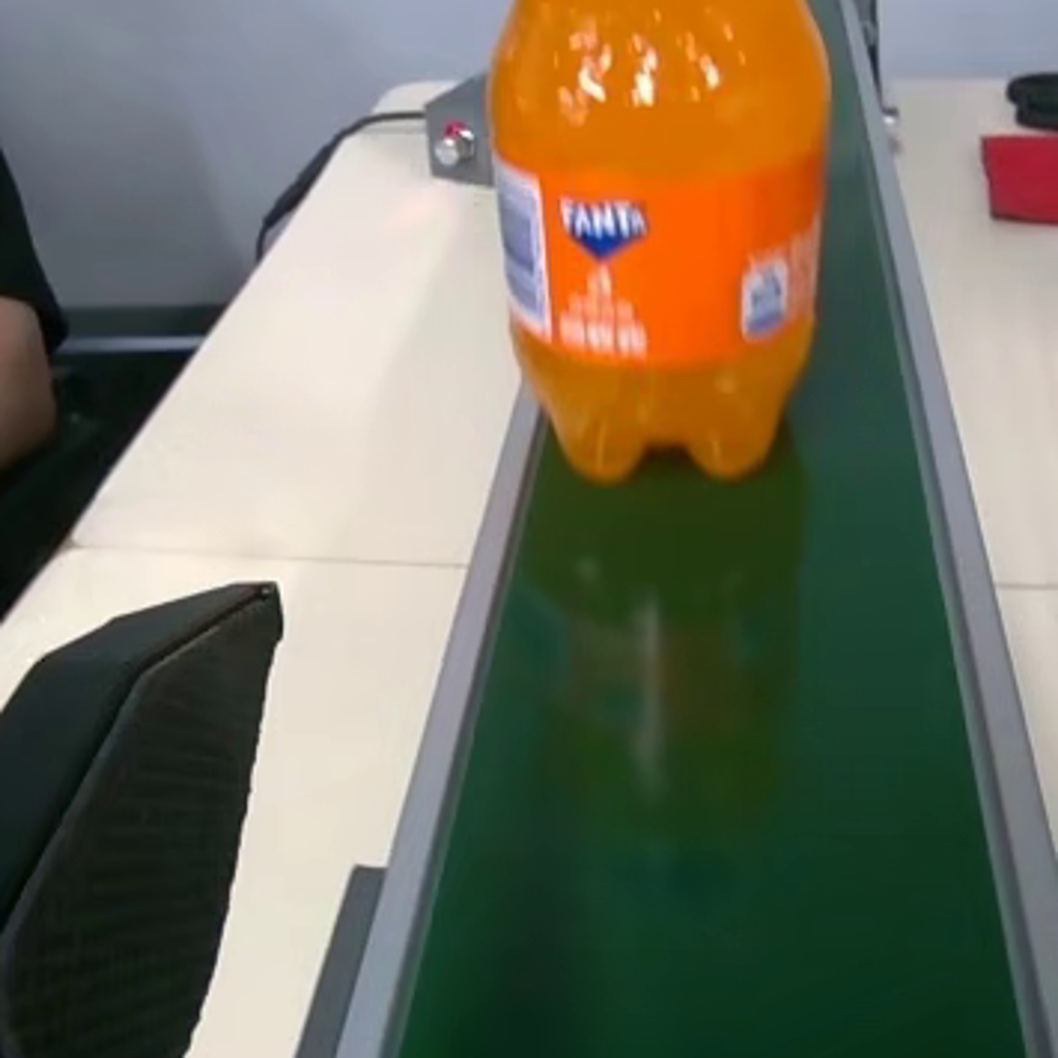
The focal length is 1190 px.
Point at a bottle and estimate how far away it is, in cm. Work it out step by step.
Location: (660, 78)
Edges: (496, 143), (827, 143)
Span in the image = 827 - 496 = 331 px
Actual span ~ 5.8 cm
Distance = focal length * actual span / span in the image = 1190 * 5.8 / 331 = 20.9 cm
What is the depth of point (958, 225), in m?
0.466
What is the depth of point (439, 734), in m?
0.184
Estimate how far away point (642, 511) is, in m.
0.224
